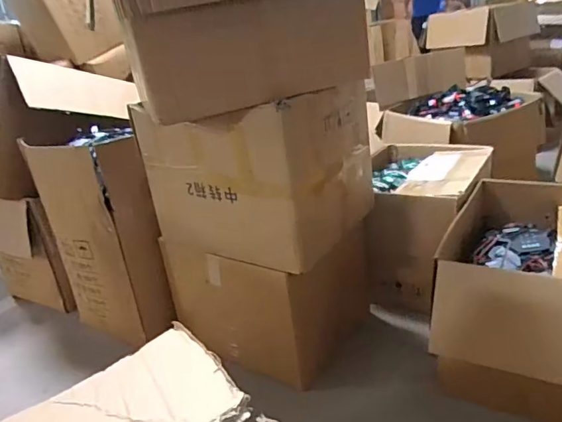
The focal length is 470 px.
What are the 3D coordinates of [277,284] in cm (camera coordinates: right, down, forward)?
(-1.0, 19.4, 123.3)

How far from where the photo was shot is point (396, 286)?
63.90 inches

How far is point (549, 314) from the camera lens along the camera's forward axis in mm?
1023

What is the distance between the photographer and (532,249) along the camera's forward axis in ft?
4.303

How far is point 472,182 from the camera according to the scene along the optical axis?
1526 millimetres

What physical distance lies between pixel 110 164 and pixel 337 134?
27.20 inches

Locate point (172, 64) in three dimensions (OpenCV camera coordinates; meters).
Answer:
(-0.217, -0.292, 0.931)

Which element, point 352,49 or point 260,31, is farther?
point 352,49

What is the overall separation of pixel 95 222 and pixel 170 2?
0.839m

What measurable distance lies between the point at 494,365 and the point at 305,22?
88.9 centimetres

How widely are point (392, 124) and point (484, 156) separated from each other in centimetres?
78.7

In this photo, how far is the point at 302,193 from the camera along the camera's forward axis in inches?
44.54

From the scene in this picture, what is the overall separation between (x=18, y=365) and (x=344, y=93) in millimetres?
1316

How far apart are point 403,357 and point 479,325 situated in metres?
0.319

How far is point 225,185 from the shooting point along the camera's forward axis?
1214 mm

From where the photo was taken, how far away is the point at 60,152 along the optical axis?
1.429 metres

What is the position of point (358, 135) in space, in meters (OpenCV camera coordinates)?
(0.216, -0.211, 1.306)

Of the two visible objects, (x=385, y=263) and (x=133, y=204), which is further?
(x=385, y=263)

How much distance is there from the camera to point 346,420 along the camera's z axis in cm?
125.4

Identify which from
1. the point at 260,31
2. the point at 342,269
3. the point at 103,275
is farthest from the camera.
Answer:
the point at 103,275

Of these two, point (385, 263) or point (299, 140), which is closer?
point (299, 140)

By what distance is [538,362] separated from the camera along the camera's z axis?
40.29 inches

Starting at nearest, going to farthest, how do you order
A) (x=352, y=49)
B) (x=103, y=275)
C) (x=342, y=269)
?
(x=352, y=49) → (x=342, y=269) → (x=103, y=275)
